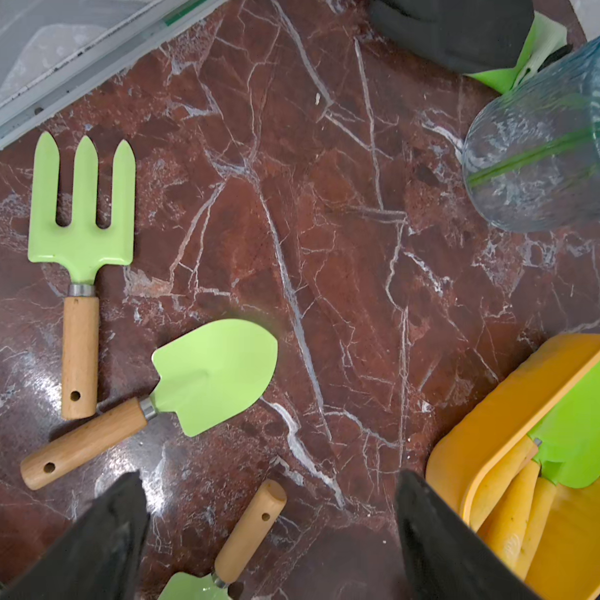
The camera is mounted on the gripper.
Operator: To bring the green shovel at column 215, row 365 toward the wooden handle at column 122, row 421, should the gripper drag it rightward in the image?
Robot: No.
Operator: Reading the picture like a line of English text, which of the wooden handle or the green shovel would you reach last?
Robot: The green shovel.
